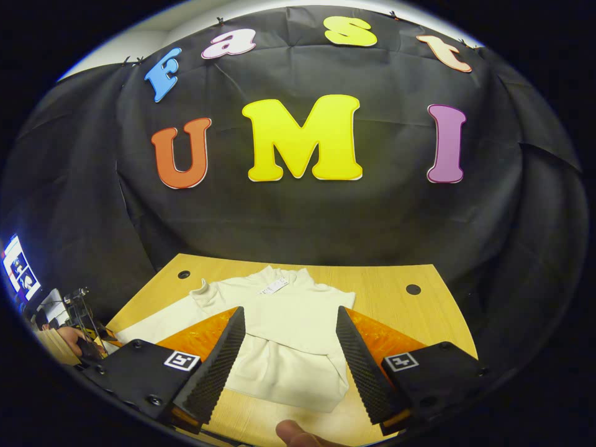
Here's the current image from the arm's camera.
the cream long-sleeved garment located at 290,310 distance from lens (inches)	20.8
the wooden table located at 389,317 observed depth (inches)	18.7
the surface at 320,310 camera depth (inches)	20.7
closer: the surface at 251,308 or the surface at 311,185	surface at 251,308
the surface at 297,287 depth from viewpoint (inches)	24.8
nearest to cam (the surface at 273,302|the surface at 211,180)	surface at 273,302
